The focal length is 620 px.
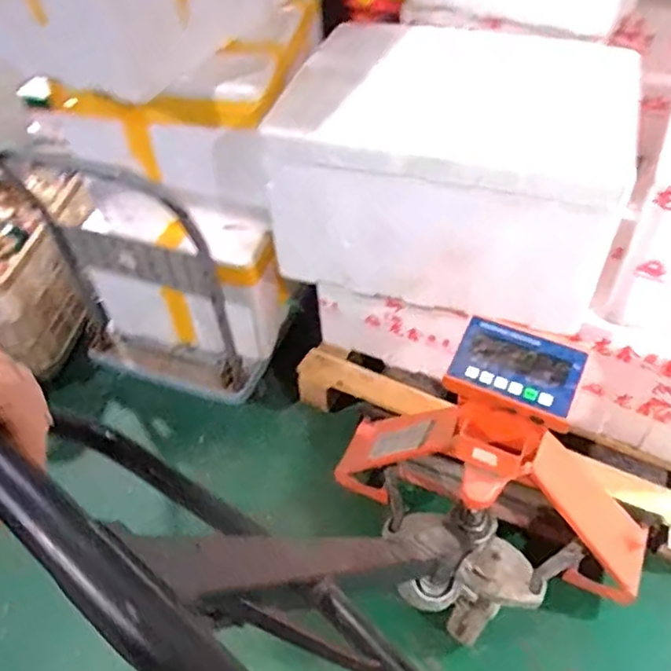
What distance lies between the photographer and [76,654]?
139.1cm

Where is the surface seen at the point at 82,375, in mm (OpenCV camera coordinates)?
(-791, 127, 1953)

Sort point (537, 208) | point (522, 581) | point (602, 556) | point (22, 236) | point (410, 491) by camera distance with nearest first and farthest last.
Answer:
point (537, 208), point (522, 581), point (602, 556), point (410, 491), point (22, 236)

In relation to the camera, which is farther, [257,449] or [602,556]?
[257,449]

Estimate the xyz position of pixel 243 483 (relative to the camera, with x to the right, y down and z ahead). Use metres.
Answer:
(-0.268, 0.434, 1.829)

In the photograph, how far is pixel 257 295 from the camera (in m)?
1.59

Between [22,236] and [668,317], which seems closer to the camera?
[668,317]

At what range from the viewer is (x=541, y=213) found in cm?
104.1

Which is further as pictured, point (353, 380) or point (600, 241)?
point (353, 380)

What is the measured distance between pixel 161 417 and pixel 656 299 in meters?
1.40

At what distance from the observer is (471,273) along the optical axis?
47.40 inches

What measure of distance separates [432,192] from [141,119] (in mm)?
751

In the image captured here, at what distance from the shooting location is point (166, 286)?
162.0 centimetres

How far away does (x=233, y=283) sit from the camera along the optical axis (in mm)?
1561

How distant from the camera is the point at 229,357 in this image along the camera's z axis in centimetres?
171.8

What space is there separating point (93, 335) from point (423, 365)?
0.99m

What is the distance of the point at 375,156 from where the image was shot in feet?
3.45

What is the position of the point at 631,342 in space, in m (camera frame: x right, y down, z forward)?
(0.589, 0.015, 1.241)

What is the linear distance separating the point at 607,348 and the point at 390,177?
23.06 inches

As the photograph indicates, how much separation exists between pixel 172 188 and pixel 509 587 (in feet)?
3.59

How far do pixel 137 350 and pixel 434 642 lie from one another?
110.3cm

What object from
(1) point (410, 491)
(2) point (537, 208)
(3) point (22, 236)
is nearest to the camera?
(2) point (537, 208)

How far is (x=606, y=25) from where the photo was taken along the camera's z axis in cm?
136.5
